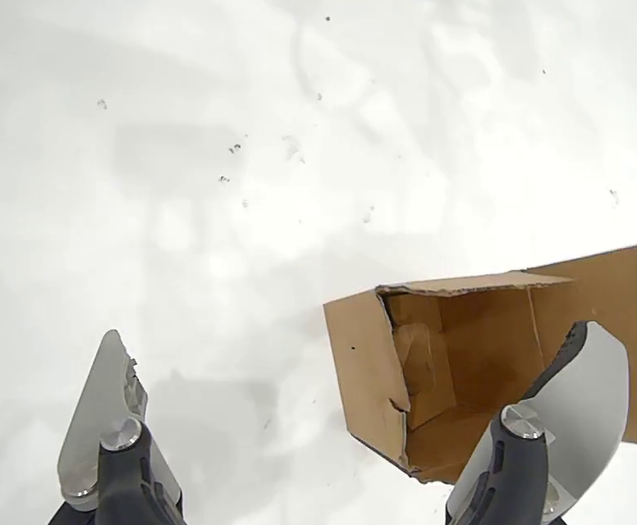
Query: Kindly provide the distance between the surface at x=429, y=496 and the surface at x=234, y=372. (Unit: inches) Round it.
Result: Around 6 inches.
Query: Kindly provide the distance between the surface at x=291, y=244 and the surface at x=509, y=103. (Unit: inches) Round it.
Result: Around 8 inches.
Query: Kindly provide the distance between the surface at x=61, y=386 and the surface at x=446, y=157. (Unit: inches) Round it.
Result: Around 11 inches.
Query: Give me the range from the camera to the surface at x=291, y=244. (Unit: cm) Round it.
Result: Close to 24 centimetres.
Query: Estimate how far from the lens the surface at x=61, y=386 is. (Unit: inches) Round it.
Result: Looks like 8 inches.
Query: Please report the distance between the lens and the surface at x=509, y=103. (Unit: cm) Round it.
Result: Roughly 30 centimetres from the viewpoint.
